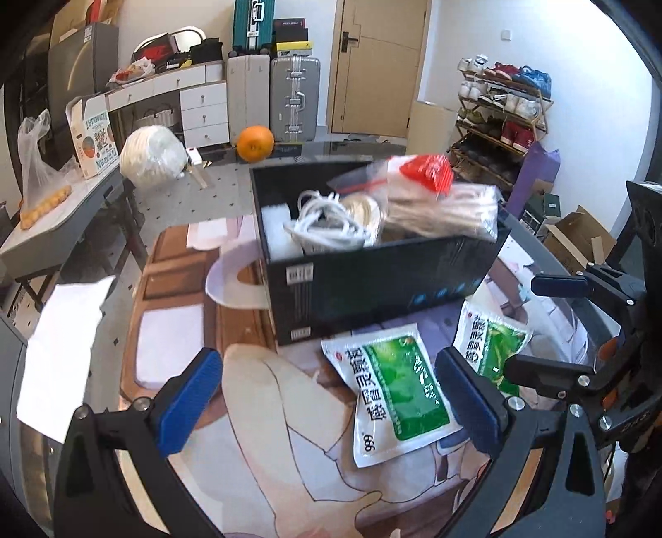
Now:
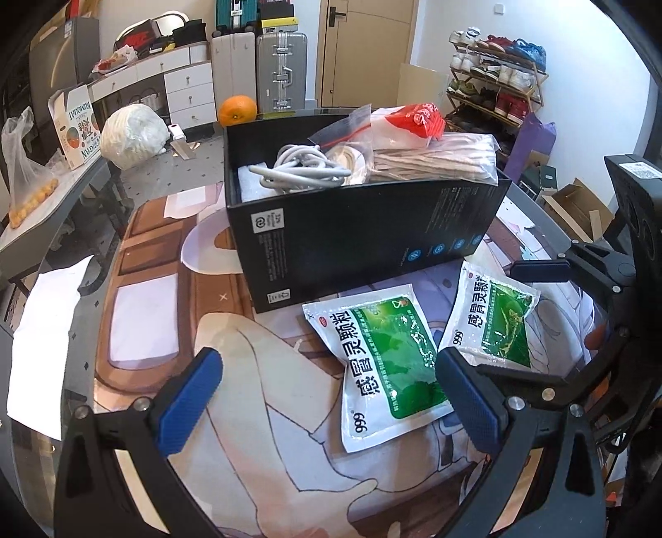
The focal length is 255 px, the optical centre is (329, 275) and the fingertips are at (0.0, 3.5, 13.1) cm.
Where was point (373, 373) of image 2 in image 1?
[381, 402]
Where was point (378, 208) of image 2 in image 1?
[391, 261]
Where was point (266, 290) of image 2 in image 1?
[290, 327]
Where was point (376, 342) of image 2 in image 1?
[384, 375]
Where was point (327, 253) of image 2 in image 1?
[345, 299]
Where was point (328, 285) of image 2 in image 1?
[344, 324]
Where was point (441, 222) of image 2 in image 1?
[445, 270]
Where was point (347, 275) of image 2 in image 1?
[360, 315]
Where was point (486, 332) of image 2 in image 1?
[481, 366]
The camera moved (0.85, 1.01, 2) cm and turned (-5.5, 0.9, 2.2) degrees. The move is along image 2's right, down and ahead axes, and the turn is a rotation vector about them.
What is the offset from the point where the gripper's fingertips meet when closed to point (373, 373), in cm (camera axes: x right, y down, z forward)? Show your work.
Same point in image 1: (381, 402)
Lens distortion: too large to triangulate
Estimated depth ≈ 11.2 cm
Right of the camera ≈ 2.1 cm
Down from the camera ≈ 4.6 cm
From the fingertips = (right, down, depth) − fingertips = (2.1, 4.6, 11.2) − (0.0, 3.5, 13.1) = (2.1, 1.1, -1.9) cm
If I closed now, would that point be between the fingertips? maybe
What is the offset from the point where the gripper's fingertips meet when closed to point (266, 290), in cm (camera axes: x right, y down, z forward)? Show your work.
Same point in image 1: (290, 327)
Lens distortion: small
With the camera's turn undone = (290, 327) rotated by (5.5, -0.9, -2.2) degrees = (288, 304)
Parallax in x = 288 − 266 = 22 px
Pixels from centre = 288 − 329 = -41 px
Depth = (focal length × move right − pixels from centre × move ahead) ÷ parallax = (255 × 0.85 − (-41) × 2) ÷ 22 = (216.75 − (-82)) ÷ 22 = 298.75 ÷ 22 = 13.6 cm
Right of the camera = (x − centre x) × depth ÷ focal length = (266 − 329) × 13.6 ÷ 255 = -3.4 cm
Down from the camera = (y − centre y) × depth ÷ focal length = (290 − 275) × 13.6 ÷ 255 = 0.8 cm
From the fingertips = (right, down, depth) − fingertips = (-3.4, 0.8, 13.6) − (0.0, 3.5, 13.1) = (-3.4, -2.7, 0.5) cm
If I closed now, would that point be between the fingertips? no
